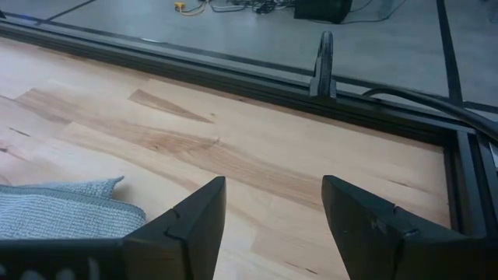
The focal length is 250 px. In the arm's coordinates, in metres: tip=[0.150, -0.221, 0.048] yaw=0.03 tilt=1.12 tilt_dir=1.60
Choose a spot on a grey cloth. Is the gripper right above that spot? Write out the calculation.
Grey cloth: pixel (52, 210)
Where the gripper would land: (267, 244)
Gap right in the picture ≈ -0.138 m
Gap up in the picture ≈ 0.017 m
Picture right, in the arm's axes = (cos(yaw), sin(yaw)) = (cos(0.03), sin(0.03)) = (1.000, 0.030)
Picture up, in the arm's axes = (-sin(yaw), cos(yaw)) = (-0.030, 1.000)
Move = gap right * picture right + gap up * picture up = -0.138 * (1.000, 0.030) + 0.017 * (-0.030, 1.000) = (-0.139, 0.013) m
New position = tip + move = (0.150, -0.221) + (-0.139, 0.013) = (0.011, -0.208) m
Distance to move = sqrt((-0.139)^2 + 0.013^2) = 0.140 m
Lined up (within 0.02 m)? 0.140 >= 0.02, so no
